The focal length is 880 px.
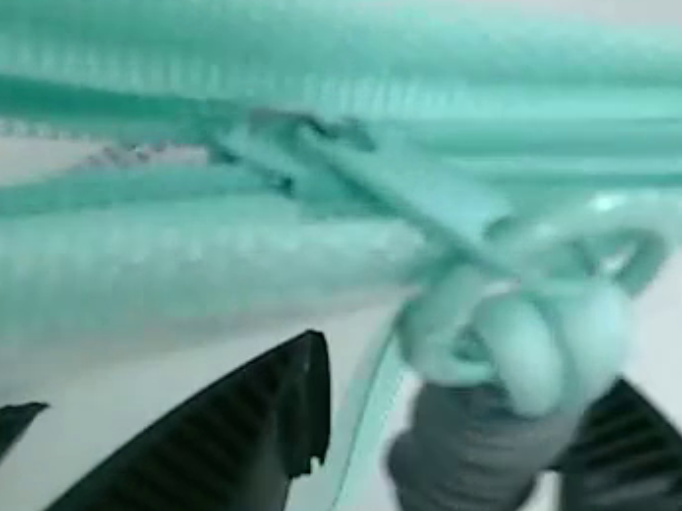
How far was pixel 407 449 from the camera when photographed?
117 mm

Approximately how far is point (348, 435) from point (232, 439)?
0.16 m

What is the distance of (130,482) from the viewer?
0.10 meters

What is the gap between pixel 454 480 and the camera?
0.363 ft

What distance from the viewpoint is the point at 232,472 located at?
10.5 cm

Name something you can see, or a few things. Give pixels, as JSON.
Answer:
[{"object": "slider", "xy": [307, 144]}]

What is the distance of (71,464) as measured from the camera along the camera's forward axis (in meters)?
0.26

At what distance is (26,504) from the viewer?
0.25 meters

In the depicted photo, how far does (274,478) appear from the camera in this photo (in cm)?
11.4

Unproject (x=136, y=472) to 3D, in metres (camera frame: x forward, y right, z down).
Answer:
(0.104, -0.023, 0.025)

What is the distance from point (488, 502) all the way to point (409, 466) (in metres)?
0.01

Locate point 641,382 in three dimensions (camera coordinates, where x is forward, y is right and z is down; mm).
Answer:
(293, 100, 42)

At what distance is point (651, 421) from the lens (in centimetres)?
10.9
